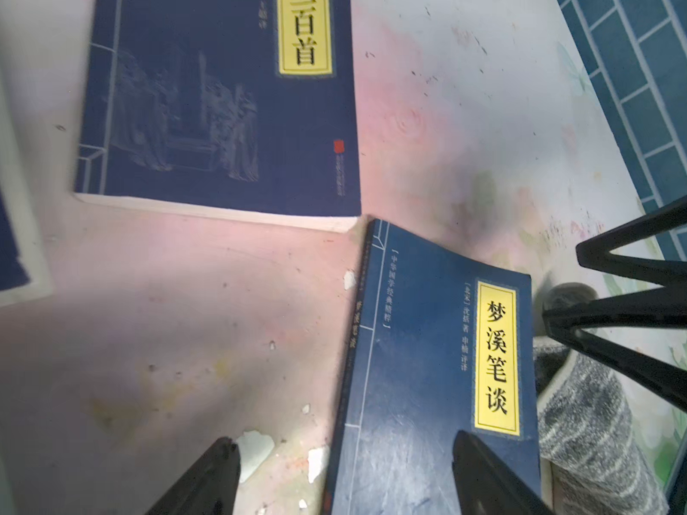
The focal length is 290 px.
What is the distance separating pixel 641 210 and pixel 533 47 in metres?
0.283

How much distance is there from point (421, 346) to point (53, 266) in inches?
6.92

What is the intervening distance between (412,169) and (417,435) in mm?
169

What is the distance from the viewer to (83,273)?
0.119 metres

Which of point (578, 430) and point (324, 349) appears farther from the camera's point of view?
point (578, 430)

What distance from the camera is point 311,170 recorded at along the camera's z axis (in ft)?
0.534

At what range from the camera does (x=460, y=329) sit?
180 mm

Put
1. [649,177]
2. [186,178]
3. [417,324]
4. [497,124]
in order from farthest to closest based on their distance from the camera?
[649,177]
[497,124]
[417,324]
[186,178]

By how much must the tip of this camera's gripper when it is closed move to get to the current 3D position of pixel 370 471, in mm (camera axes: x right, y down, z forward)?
(14, 49, 53)

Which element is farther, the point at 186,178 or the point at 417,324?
the point at 417,324

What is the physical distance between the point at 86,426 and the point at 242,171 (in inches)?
4.70

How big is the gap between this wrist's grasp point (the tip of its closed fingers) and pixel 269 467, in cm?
6.3

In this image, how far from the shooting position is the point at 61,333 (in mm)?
111

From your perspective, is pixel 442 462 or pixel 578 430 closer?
pixel 442 462

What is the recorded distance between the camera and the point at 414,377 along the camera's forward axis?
0.162m

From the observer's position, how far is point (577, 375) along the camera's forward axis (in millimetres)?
192

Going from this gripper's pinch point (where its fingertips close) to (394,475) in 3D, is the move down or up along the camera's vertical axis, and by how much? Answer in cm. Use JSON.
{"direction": "down", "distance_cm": 5.2}

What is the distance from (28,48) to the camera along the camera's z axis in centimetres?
13.2

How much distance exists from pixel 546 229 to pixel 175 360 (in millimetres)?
331

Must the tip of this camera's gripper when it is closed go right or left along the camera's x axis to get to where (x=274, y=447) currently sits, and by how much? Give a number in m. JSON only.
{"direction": "left", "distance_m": 0.034}

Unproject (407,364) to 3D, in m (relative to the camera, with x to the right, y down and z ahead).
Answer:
(0.037, 0.058, 0.162)

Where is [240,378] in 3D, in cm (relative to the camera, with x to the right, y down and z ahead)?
(-4.9, 5.4, 13.4)

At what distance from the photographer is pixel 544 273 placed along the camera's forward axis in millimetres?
271

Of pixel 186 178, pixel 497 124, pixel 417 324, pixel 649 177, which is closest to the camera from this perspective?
pixel 186 178

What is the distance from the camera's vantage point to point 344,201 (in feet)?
0.536

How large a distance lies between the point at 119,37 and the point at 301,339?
0.163 meters

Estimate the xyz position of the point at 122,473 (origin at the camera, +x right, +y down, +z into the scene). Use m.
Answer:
(-0.085, 0.078, 0.107)
